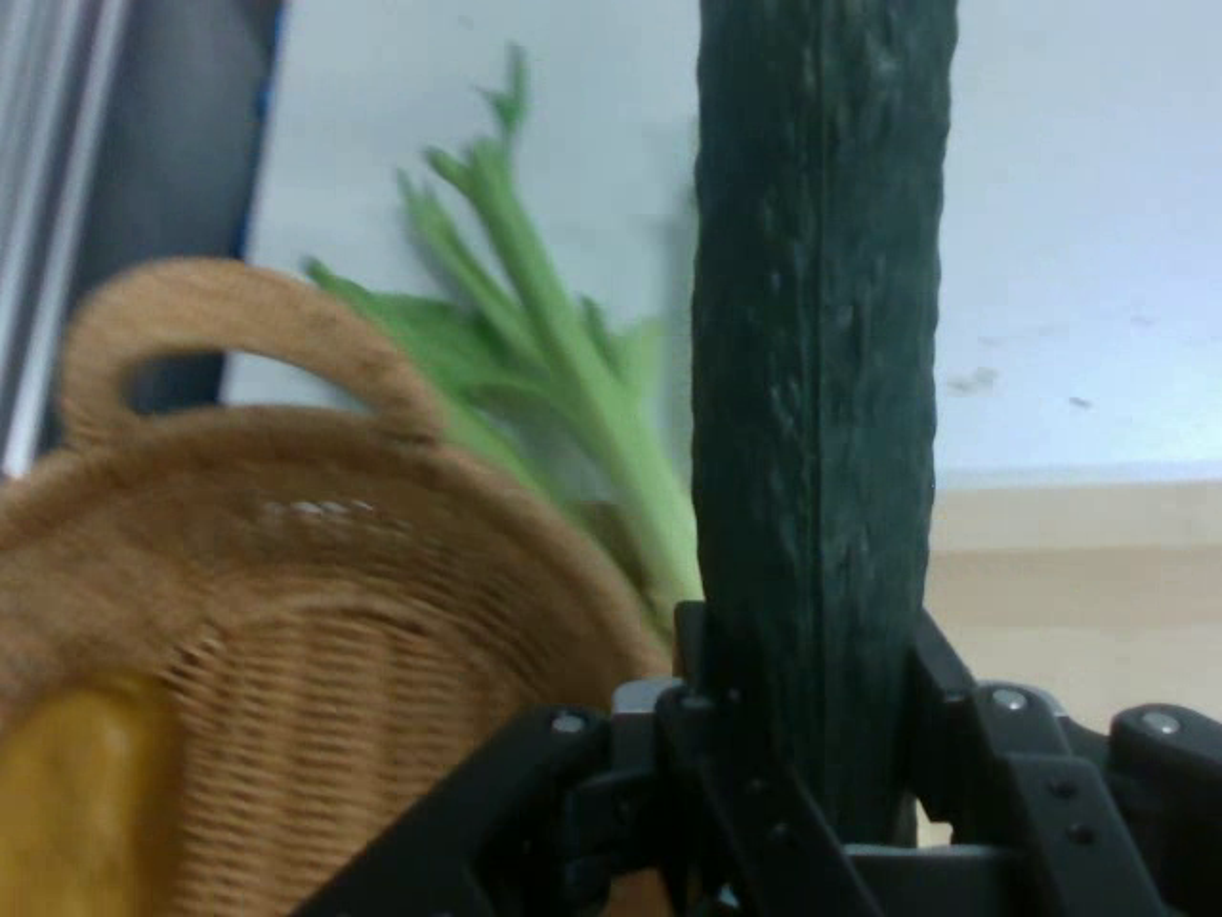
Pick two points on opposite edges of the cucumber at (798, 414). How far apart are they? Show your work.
True size: about 3.0 cm
Edge pixels: (693, 409), (934, 421)
Size in the image = sqrt((934 - 693)^2 + (421 - 409)^2) = 241 px
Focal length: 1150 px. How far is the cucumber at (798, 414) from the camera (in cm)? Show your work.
Depth = focal length * true size / size in the image = 1150 * 3.0 / 241 = 14.3 cm
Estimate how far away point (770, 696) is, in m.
0.15
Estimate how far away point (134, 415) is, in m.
0.33
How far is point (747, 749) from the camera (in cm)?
11.9
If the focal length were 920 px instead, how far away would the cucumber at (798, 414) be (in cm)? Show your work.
Depth = focal length * true size / size in the image = 920 * 3.0 / 241 = 11.5 cm
